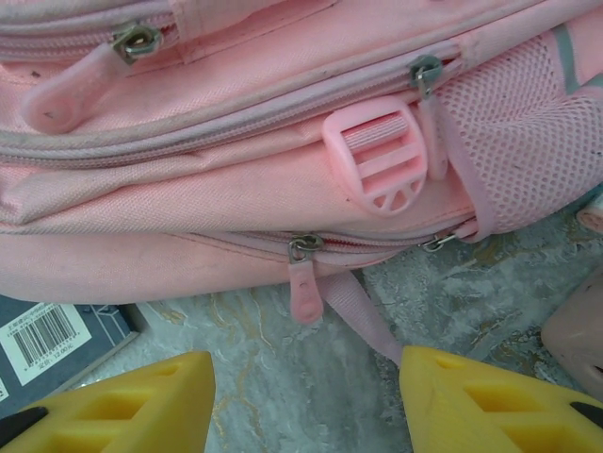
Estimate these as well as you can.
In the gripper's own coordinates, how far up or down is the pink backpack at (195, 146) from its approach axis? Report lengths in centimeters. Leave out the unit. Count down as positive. -4.8
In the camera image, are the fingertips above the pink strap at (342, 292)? no
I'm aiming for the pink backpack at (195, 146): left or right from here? left
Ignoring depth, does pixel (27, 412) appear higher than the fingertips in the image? no
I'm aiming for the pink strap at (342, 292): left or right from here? right
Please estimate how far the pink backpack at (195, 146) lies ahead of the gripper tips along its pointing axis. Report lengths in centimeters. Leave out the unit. 3.2
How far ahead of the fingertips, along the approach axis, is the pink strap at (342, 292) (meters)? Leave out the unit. 0.071
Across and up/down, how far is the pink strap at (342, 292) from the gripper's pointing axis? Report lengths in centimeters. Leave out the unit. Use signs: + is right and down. 1.7, 2.9
